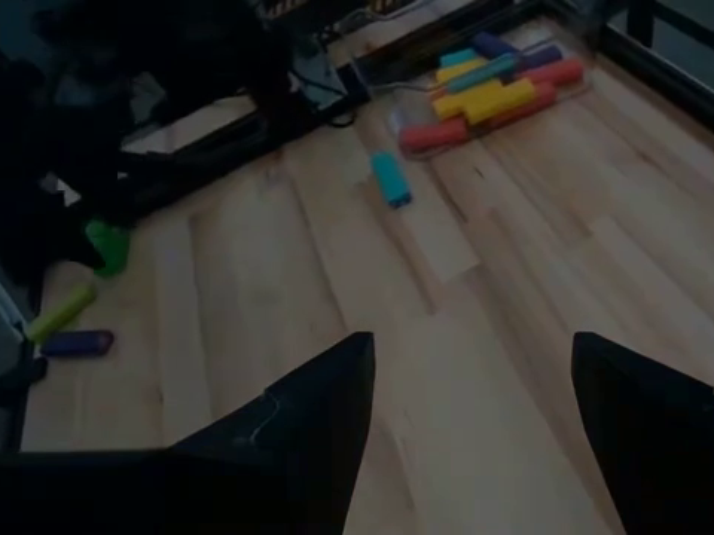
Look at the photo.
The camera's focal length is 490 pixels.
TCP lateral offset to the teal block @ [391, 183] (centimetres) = left 5.2
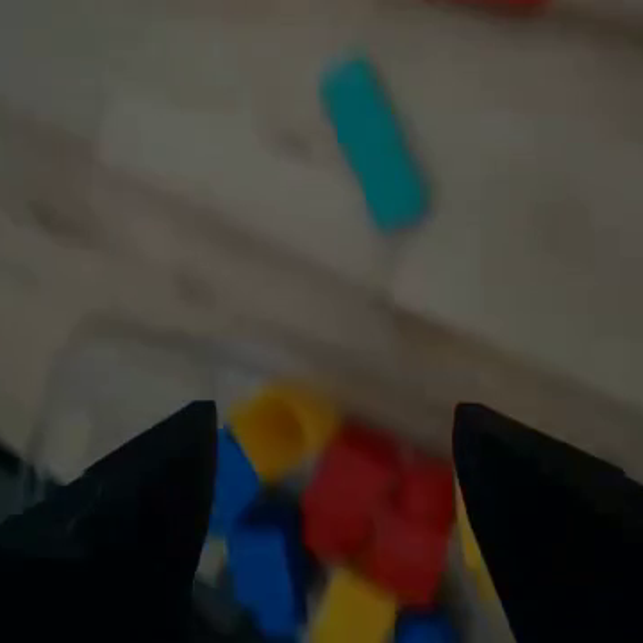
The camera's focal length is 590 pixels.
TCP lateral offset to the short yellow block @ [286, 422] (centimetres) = left 1.0
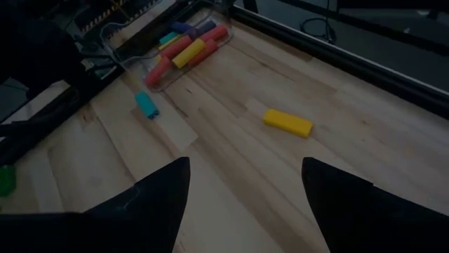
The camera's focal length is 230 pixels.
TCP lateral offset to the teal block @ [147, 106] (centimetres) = left 17.2
